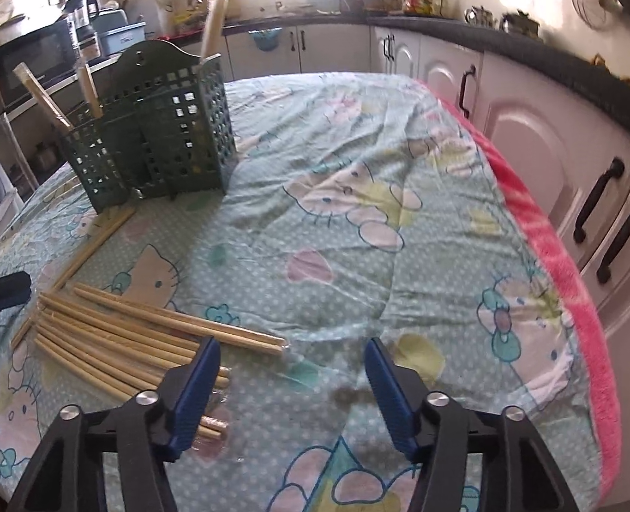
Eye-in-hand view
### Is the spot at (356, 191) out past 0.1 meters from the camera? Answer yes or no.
yes

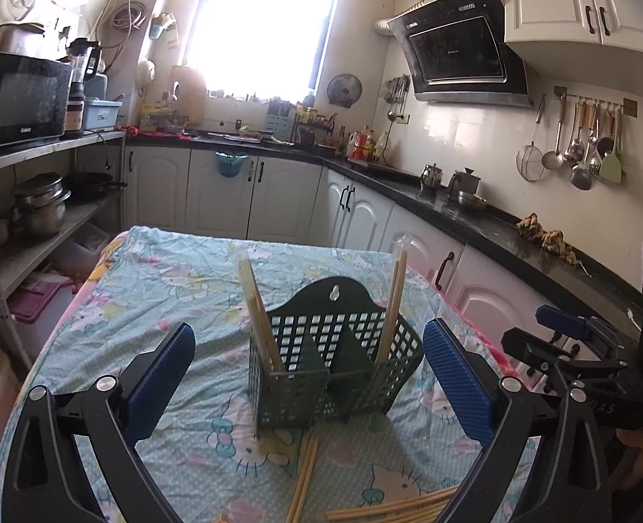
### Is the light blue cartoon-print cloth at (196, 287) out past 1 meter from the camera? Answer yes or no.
no

